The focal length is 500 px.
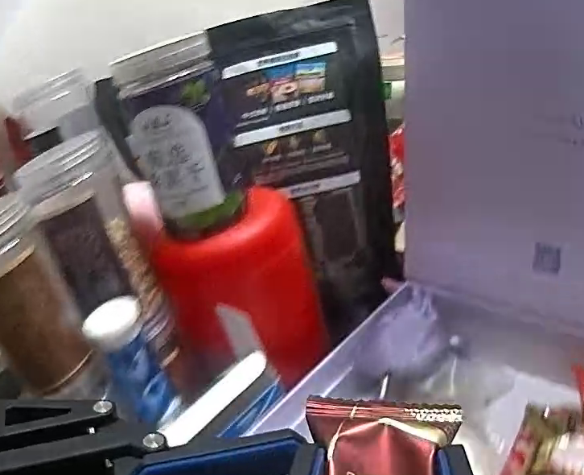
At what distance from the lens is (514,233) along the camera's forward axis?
288 millimetres

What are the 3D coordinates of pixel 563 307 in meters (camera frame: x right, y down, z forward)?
(0.169, 0.040, 0.275)

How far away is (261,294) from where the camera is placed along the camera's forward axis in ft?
0.986

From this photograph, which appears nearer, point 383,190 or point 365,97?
point 365,97

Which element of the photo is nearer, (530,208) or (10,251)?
(10,251)

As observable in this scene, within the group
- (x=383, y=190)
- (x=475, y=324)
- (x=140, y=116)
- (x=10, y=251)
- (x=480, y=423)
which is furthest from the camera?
(x=383, y=190)

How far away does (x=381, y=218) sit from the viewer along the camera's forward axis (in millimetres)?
390

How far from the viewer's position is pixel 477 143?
0.292 metres

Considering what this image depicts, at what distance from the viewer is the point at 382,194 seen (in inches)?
15.04

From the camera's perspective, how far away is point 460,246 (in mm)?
322

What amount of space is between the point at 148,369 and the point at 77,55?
28.8 centimetres

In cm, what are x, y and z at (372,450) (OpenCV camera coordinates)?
(1.9, 5.1, 11.1)

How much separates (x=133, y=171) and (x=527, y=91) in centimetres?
28.9

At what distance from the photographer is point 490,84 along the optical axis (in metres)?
0.274

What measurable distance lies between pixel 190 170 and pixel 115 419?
0.158 meters

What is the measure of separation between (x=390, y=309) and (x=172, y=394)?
0.541 ft

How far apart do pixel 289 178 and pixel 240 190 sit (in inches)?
3.06

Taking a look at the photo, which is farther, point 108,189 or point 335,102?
point 335,102

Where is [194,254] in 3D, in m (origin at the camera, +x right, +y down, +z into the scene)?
(-0.058, 0.009, 0.291)

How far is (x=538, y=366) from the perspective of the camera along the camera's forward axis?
0.302 metres

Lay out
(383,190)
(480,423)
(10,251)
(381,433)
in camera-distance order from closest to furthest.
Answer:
(381,433) < (10,251) < (480,423) < (383,190)

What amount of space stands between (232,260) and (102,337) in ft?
0.285

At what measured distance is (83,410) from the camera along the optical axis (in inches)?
5.77
